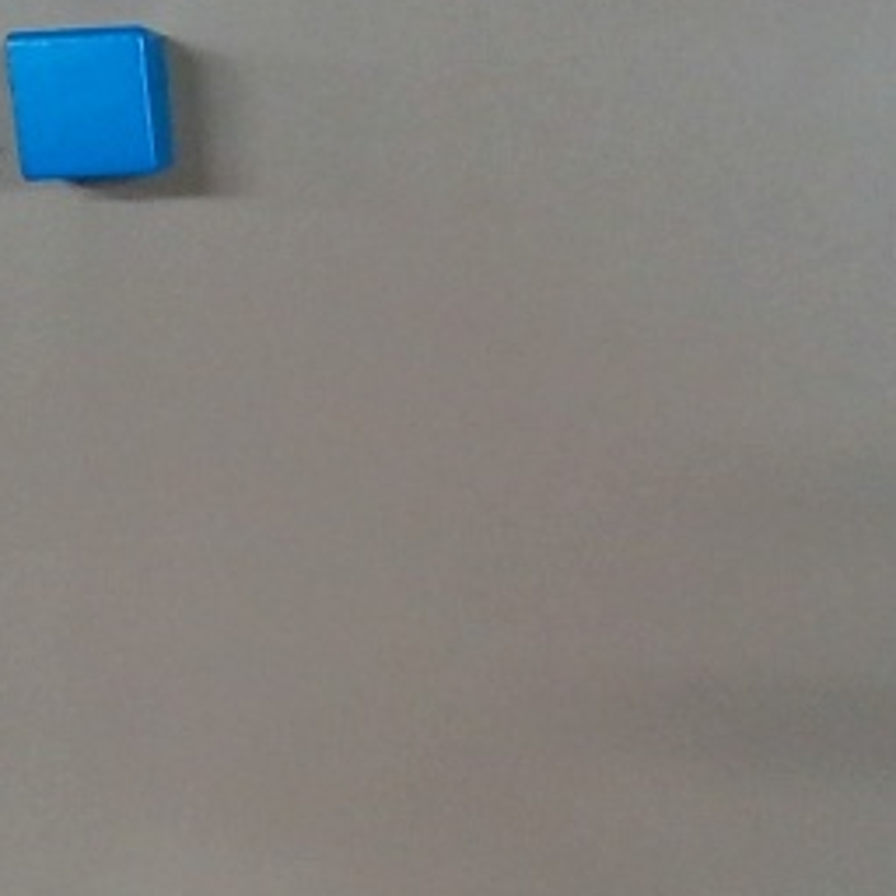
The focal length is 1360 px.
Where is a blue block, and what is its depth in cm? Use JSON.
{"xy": [89, 89], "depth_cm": 47.5}
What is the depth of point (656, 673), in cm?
60.8
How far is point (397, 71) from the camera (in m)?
0.517
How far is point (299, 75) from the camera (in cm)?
51.9
